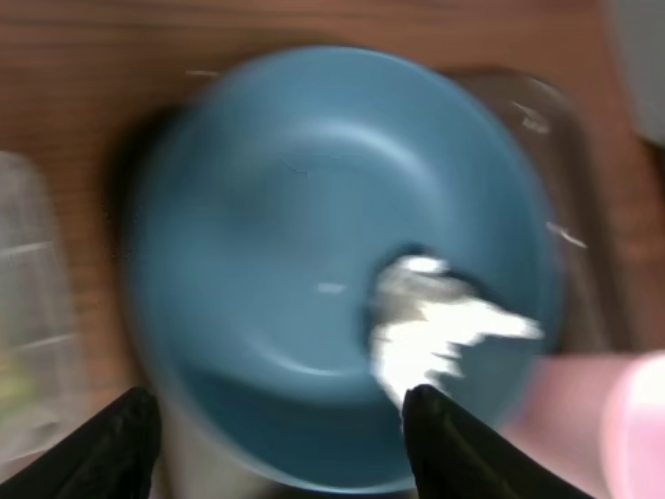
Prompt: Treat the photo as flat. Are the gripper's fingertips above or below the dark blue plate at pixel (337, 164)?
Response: Below

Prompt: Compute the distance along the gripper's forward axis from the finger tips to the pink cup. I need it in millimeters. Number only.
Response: 63

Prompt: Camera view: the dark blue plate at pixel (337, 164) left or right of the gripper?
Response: right

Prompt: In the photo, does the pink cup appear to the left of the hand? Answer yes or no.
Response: No

